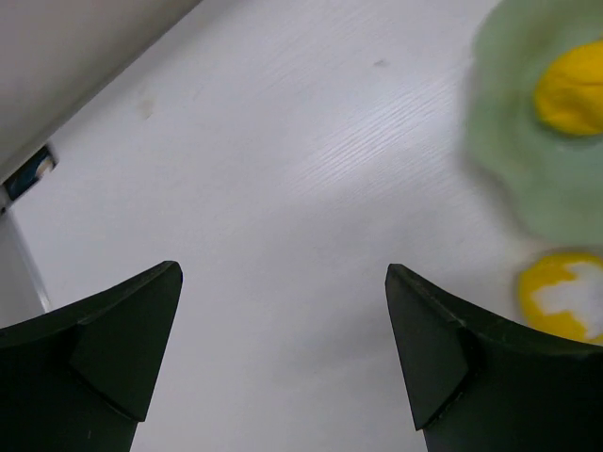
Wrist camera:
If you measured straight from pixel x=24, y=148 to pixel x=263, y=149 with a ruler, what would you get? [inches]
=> 13.8 inches
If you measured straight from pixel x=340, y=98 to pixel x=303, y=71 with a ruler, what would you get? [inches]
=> 1.8 inches
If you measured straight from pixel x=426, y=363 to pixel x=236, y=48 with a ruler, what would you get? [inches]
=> 14.0 inches
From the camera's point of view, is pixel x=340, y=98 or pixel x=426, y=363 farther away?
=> pixel x=340, y=98
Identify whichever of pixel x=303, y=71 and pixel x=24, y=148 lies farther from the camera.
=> pixel x=24, y=148
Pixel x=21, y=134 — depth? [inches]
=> 18.3 inches
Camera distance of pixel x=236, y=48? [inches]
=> 14.4 inches
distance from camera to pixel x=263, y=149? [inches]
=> 14.5 inches
